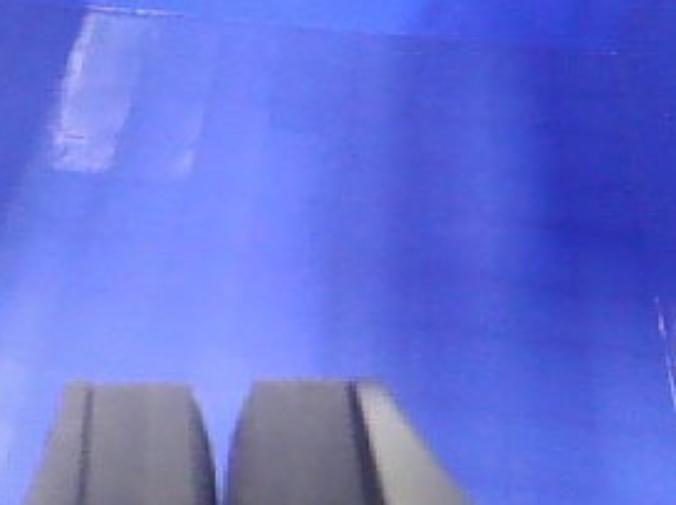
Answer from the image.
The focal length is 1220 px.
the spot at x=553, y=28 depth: 57.2 cm
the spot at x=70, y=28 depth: 56.7 cm
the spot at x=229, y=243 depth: 47.5 cm
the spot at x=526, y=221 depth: 49.6 cm
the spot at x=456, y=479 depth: 40.9 cm
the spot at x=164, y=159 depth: 50.7 cm
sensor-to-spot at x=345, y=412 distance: 10.8 cm
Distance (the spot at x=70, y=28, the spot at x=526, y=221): 23.2 cm
